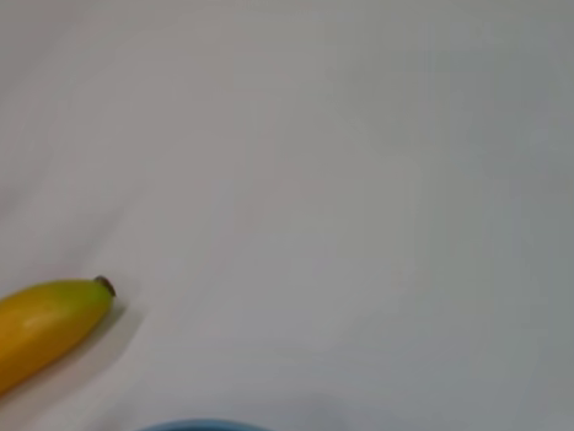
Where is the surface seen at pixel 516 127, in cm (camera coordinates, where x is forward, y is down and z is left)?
(39.2, -4.7, -12.2)

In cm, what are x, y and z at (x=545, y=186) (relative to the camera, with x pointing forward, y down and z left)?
(36.7, -1.5, -12.8)

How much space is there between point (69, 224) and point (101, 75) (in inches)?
4.65

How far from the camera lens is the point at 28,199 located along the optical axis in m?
0.46

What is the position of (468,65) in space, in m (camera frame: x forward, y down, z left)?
(0.424, -0.085, -0.103)

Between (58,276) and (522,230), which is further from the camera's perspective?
(58,276)

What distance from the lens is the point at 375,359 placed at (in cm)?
34.2

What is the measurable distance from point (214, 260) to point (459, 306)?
132 millimetres

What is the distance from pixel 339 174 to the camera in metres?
0.41

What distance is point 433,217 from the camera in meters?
0.38

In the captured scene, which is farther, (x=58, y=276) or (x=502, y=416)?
(x=58, y=276)

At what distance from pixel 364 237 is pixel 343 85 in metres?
0.11

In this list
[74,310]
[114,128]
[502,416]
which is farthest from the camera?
[114,128]

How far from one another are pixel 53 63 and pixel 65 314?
228mm

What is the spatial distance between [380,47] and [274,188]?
0.371 feet

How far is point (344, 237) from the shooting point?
38.3 cm

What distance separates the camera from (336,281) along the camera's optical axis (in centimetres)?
37.1

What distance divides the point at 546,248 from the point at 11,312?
0.849 feet

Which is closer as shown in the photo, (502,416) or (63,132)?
(502,416)

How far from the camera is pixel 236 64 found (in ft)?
1.57

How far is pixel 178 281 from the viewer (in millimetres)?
398

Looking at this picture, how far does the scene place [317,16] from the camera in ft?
1.58

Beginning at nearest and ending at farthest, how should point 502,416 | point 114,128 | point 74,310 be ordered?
1. point 502,416
2. point 74,310
3. point 114,128
